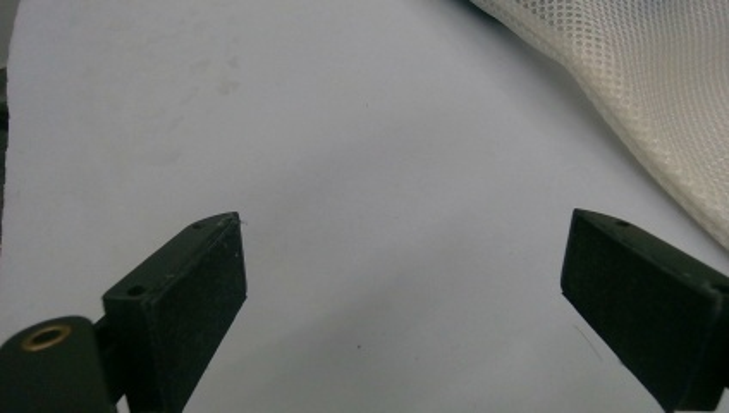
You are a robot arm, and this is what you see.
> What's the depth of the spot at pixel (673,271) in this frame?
roughly 0.066 metres
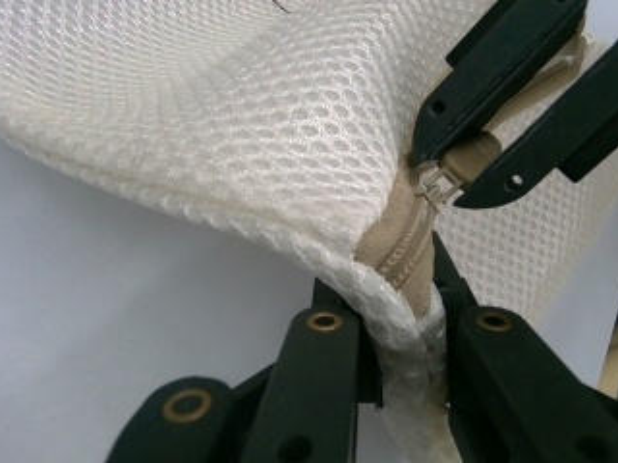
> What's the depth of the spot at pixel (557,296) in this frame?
roughly 0.159 metres
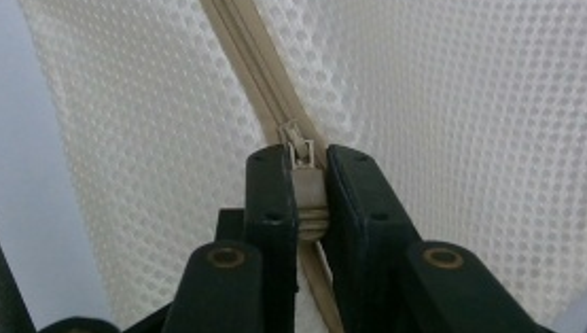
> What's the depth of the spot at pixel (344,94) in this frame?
roughly 0.100 metres
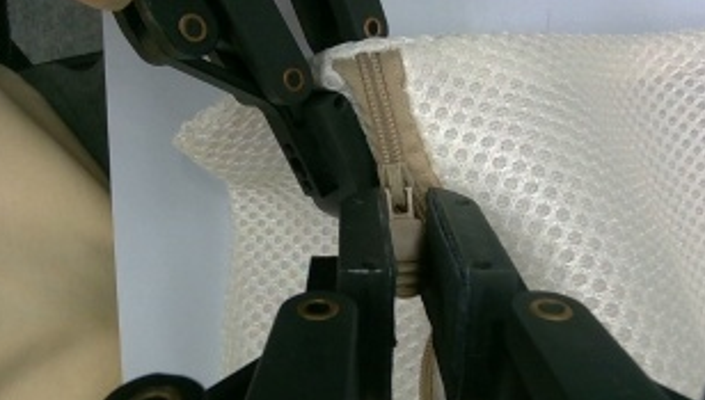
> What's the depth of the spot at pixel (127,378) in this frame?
roughly 0.173 metres
